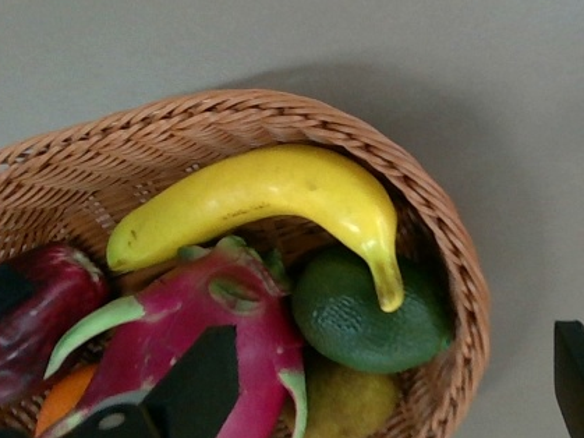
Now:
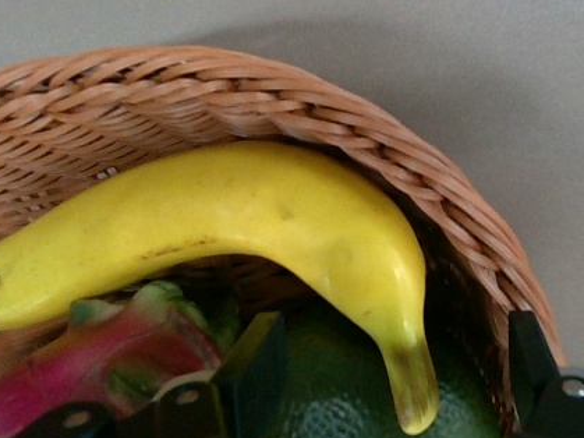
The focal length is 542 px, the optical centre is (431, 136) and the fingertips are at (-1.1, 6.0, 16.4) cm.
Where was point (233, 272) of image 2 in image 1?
[277, 232]
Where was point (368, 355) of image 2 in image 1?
[362, 270]
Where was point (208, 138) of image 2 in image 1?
[260, 143]
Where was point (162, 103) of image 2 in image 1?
[237, 123]
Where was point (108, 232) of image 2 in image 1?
[202, 202]
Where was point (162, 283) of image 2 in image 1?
[234, 237]
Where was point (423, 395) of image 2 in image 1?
[393, 288]
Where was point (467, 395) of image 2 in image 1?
[424, 296]
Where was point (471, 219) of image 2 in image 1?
[422, 188]
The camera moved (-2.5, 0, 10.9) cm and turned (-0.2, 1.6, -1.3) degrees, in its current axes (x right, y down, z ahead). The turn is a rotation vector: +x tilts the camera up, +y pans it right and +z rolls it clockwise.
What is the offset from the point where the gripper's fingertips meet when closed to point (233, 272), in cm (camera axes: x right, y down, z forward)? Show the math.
In image 1: (277, 232)
Lens distortion: small
With the camera's turn undone = (277, 232) rotated by (0.2, -1.6, 1.3) degrees = (258, 227)
Parallax in y = 227 - 272 = -45 px
Pixels from centre = 227 - 136 = 91 px
Depth = (focal length * move down - pixels from centre * move ahead) / parallax = (542 * 0 - 91 * 10.9) / (-45) = (0 - 991.9) / (-45) = -991.9 / (-45) = 22.0 cm
Right of the camera = (x - centre x) * depth / focal length = (233 - 431) * 22.0 / 542 = -8.0 cm
Down from the camera = (y - centre y) * depth / focal length = (272 - 136) * 22.0 / 542 = 5.5 cm
Offset = (right, down, depth) - fingertips = (-8.0, 5.5, 22.0) - (-1.1, 6.0, 16.4) = (-6.9, -0.5, 5.6) cm
Would the fingertips close on that exact spot? no
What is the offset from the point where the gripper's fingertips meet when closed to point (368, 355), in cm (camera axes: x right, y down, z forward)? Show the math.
In image 1: (362, 270)
Lens distortion: small
With the camera's turn undone = (362, 270) rotated by (0.2, -1.6, 1.3) degrees = (344, 267)
Parallax in y = 267 - 355 = -88 px
Pixels from centre = 267 - 136 = 131 px
Depth = (focal length * move down - pixels from centre * move ahead) / parallax = (542 * 0 - 131 * 10.9) / (-88) = (0 - 1427.9) / (-88) = -1427.9 / (-88) = 16.2 cm
Right of the camera = (x - centre x) * depth / focal length = (368 - 431) * 16.2 / 542 = -1.9 cm
Down from the camera = (y - centre y) * depth / focal length = (355 - 136) * 16.2 / 542 = 6.5 cm
Offset = (right, down, depth) - fingertips = (-1.9, 6.5, 16.2) - (-1.1, 6.0, 16.4) = (-0.8, 0.5, -0.2) cm
Would the fingertips close on that exact spot? yes
